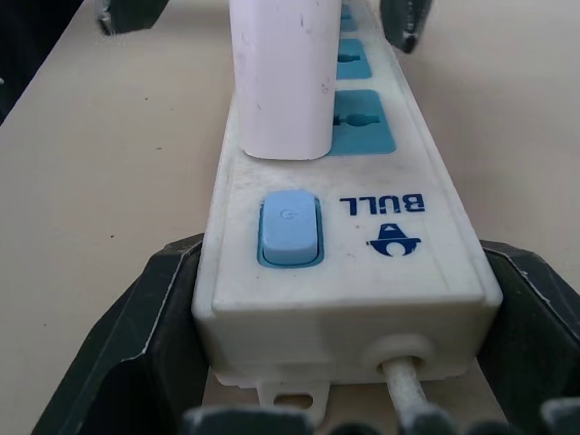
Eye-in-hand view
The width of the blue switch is 12 mm.
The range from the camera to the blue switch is 77 mm.
